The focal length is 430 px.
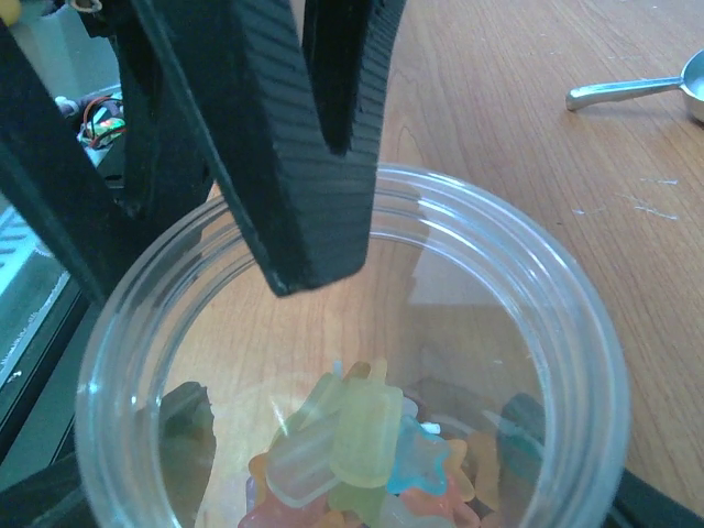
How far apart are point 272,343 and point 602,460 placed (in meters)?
0.15

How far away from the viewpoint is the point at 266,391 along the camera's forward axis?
0.583 ft

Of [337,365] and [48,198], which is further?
[337,365]

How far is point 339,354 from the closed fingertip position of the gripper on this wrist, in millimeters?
93

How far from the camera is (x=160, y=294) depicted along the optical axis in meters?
0.07

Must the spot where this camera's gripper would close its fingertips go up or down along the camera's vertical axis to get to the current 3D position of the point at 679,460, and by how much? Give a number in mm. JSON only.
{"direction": "down", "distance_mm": 36}

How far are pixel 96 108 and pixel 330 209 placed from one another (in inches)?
14.69

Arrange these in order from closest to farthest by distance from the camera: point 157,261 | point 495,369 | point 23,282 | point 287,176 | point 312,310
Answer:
point 287,176 < point 157,261 < point 495,369 < point 312,310 < point 23,282

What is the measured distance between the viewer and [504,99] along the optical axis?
12.59 inches

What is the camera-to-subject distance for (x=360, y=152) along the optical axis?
0.06 metres

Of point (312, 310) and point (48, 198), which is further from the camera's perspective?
point (312, 310)

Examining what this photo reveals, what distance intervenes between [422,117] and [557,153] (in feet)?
0.31

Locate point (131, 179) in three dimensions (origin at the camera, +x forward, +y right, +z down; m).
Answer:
(0.076, -0.039, -0.015)

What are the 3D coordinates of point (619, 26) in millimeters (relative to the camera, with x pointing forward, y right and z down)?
(395, 247, -219)

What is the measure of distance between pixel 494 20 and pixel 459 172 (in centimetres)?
24.9

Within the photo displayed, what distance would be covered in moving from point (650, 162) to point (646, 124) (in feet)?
0.14

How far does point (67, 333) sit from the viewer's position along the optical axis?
0.20 m

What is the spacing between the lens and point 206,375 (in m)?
0.18

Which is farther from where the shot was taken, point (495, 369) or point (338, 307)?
point (338, 307)

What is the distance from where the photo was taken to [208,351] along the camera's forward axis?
0.629ft

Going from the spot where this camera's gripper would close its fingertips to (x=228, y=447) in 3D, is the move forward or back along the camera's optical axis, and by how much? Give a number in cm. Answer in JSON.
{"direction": "forward", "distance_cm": 6.7}

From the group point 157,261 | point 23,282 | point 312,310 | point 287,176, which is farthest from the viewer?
point 23,282

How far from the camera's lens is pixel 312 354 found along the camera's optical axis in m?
0.19

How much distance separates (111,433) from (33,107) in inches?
1.82

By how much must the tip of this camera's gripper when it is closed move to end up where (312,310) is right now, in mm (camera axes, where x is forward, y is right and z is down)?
(108, -20, -11)

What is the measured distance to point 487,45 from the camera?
38.2cm

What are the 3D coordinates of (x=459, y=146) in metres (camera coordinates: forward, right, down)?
(0.283, 0.070, -0.077)
